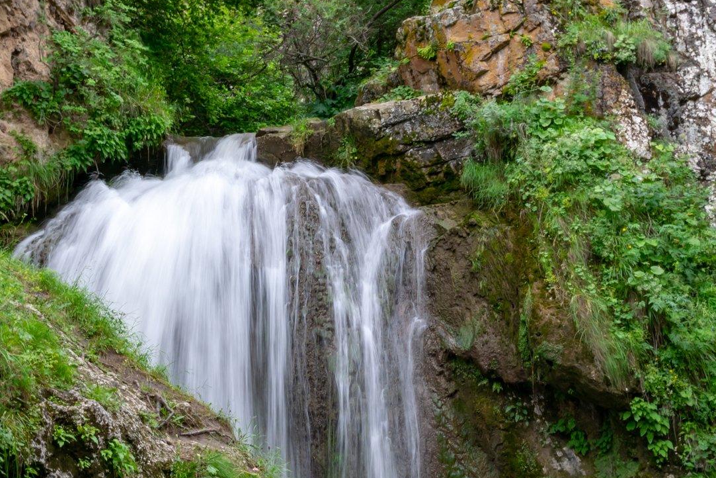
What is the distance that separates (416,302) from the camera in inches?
308

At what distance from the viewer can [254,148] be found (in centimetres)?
987

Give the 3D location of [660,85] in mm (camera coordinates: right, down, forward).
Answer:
(3310, -1662, 9162)

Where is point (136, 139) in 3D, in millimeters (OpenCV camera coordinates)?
(-2812, -1261, 9591)

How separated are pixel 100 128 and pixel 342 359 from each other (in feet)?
14.1

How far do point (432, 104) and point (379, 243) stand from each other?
1.92m

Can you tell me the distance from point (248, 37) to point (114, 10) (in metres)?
4.16

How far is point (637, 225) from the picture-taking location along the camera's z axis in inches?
304

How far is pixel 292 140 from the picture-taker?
9.64 metres

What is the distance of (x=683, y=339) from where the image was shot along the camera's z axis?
23.5ft

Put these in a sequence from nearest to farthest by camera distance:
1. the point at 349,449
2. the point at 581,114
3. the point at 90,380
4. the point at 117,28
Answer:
the point at 90,380 → the point at 349,449 → the point at 581,114 → the point at 117,28

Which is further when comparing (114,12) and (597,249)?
(114,12)

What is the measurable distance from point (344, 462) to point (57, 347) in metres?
3.67

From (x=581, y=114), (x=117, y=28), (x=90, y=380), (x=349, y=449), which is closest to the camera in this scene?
(x=90, y=380)

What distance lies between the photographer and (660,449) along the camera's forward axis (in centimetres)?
684

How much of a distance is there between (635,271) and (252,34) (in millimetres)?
9401

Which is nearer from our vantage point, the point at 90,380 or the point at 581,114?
the point at 90,380

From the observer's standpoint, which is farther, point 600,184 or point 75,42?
point 75,42

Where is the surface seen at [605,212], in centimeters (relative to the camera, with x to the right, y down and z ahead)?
(234, -23, 773)

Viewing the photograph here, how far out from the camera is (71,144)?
29.6ft

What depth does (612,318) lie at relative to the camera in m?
7.18

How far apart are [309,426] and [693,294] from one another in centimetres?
384

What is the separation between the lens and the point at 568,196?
782 centimetres
